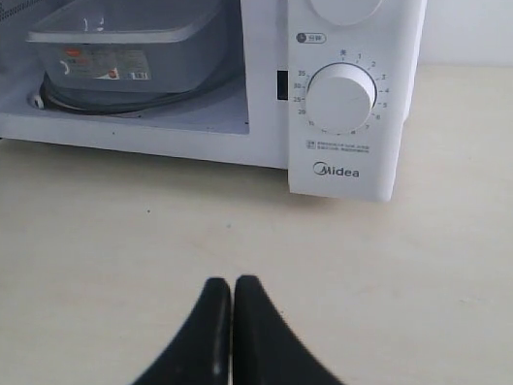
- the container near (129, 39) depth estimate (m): 0.430
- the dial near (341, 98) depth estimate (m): 0.311
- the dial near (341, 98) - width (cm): 4.4
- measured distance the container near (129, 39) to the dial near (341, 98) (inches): 8.5
